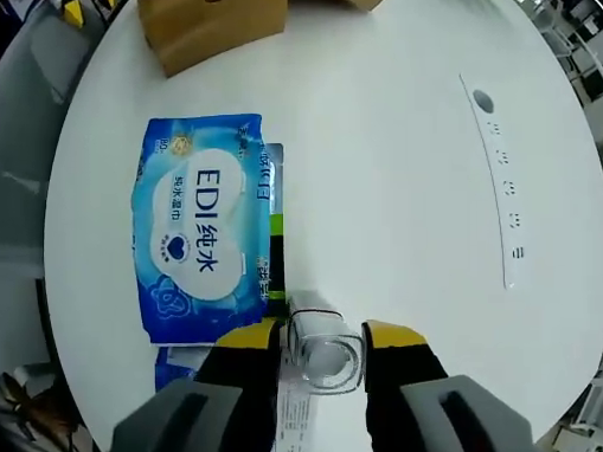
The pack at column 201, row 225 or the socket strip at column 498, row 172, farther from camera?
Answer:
socket strip
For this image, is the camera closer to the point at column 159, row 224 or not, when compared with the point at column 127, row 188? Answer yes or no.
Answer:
yes
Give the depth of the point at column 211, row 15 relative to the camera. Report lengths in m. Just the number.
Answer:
0.17
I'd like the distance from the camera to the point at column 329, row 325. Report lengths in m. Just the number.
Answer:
0.11
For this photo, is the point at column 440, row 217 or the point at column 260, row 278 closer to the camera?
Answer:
point at column 260, row 278
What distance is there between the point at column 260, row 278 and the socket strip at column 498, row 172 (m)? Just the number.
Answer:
0.30
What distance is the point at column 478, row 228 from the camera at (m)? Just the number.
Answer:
0.22
